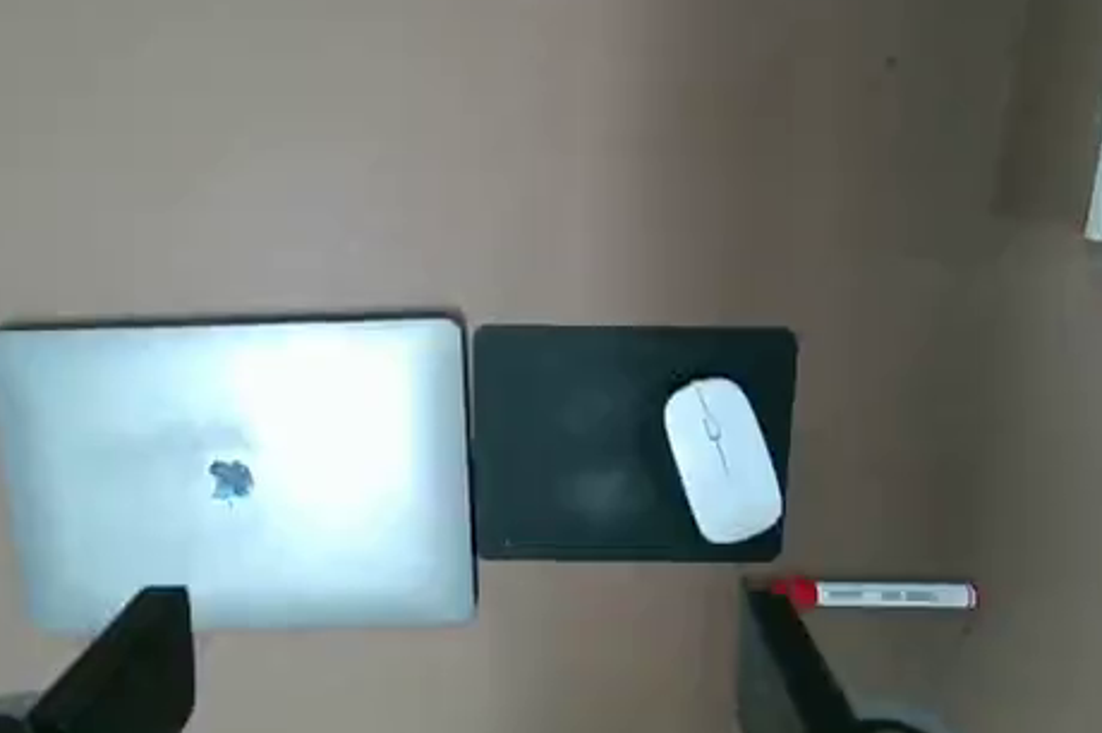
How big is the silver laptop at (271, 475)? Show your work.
Physical size ≈ 30.3 cm
Edge pixels: (9, 482), (466, 470)
Size in the image = √((466 − 9)² + (482 − 470)²) = 457 px
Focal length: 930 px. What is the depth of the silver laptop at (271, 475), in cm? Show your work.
Distance from the camera = focal length × physical size ÷ size in the image = 930 × 30.3 ÷ 457 = 61.7 cm
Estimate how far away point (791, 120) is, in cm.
57.1
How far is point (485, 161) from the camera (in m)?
0.57
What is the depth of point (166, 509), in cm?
61.3
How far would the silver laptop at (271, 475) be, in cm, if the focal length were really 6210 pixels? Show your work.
Distance from the camera = focal length × physical size ÷ size in the image = 6210 × 30.3 ÷ 457 = 411.7 cm
